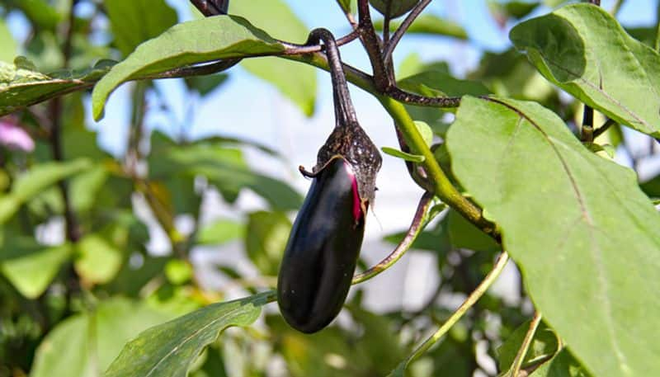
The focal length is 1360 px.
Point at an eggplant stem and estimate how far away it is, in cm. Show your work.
Location: (336, 76)
Opposite edges: (321, 28), (350, 124)
Span in the image = sqrt((350 - 321)^2 + (124 - 28)^2) = 100 px
True span ≈ 6.0 cm
Depth = focal length * true span / span in the image = 1360 * 6.0 / 100 = 81.6 cm
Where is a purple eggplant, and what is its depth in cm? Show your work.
Location: (329, 214)
Opposite edges: (309, 331), (332, 36)
Span in the image = sqrt((332 - 309)^2 + (331 - 36)^2) = 296 px
True span ≈ 18.0 cm
Depth = focal length * true span / span in the image = 1360 * 18.0 / 296 = 82.7 cm
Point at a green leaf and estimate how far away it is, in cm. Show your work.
Location: (186, 52)
Opposite edges: (95, 87), (261, 30)
Span in the image = sqrt((261 - 95)^2 + (87 - 30)^2) = 176 px
True span ≈ 10.2 cm
Depth = focal length * true span / span in the image = 1360 * 10.2 / 176 = 78.8 cm
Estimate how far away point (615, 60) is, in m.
0.901
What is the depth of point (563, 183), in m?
0.751
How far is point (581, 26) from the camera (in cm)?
90.1
